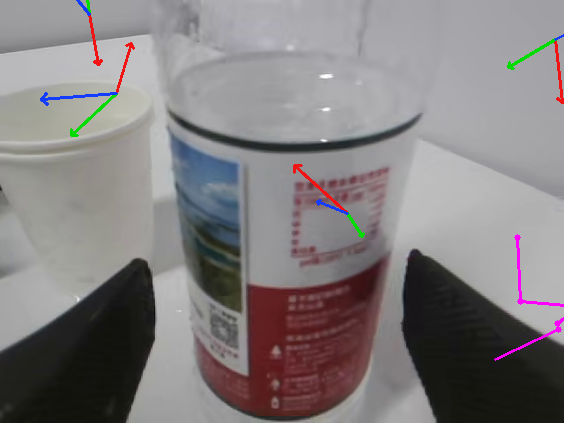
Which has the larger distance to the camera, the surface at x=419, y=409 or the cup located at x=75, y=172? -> the cup located at x=75, y=172
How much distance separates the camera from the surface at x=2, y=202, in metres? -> about 0.293 m
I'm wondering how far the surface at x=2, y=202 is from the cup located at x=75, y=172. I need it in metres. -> about 0.137 m
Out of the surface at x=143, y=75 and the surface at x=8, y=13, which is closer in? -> the surface at x=143, y=75
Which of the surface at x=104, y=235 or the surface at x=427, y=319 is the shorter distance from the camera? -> the surface at x=427, y=319
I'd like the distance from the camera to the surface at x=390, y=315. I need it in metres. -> about 0.206 m
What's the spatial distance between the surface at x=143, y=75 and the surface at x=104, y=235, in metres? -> about 0.374 m
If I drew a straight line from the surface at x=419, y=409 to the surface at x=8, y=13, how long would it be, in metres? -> about 0.748 m
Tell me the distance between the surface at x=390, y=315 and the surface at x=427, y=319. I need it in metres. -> about 0.107 m
